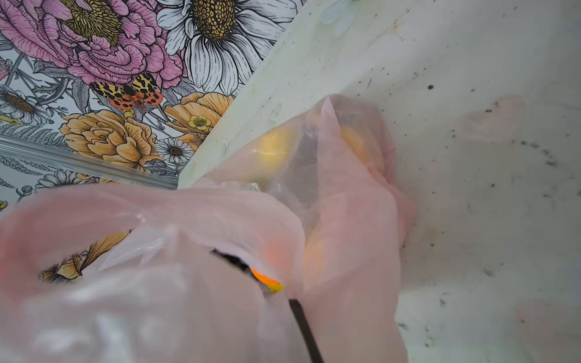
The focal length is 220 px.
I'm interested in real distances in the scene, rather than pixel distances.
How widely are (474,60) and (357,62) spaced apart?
0.122 metres

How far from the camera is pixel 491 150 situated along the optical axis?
163 millimetres

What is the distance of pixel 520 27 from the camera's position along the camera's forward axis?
0.170 meters

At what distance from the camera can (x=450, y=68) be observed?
0.647ft

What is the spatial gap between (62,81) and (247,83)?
42.5 cm

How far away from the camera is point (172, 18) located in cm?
41.2

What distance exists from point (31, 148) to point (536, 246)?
103.8 cm

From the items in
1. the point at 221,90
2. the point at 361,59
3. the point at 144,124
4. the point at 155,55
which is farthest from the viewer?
the point at 144,124

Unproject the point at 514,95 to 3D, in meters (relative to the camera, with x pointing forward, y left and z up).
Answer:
(0.162, -0.154, 0.056)

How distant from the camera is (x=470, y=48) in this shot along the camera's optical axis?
190 mm

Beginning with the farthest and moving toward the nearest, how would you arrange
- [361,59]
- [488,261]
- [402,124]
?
[361,59] > [402,124] > [488,261]

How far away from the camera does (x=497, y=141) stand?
162mm

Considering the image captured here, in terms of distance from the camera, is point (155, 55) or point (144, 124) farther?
point (144, 124)

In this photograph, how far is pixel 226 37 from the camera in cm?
45.2

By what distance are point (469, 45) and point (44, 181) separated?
0.991 meters

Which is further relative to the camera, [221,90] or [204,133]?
[204,133]

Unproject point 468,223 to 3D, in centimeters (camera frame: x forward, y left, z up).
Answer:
(16.1, -12.6, -2.8)

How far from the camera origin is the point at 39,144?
2.011ft

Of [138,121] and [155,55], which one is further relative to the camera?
[138,121]

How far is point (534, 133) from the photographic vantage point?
150 mm

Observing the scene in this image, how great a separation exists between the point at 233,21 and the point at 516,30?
1.394 feet

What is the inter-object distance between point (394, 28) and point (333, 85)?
0.084 meters

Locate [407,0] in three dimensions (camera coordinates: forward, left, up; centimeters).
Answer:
(24.7, -12.4, 18.2)
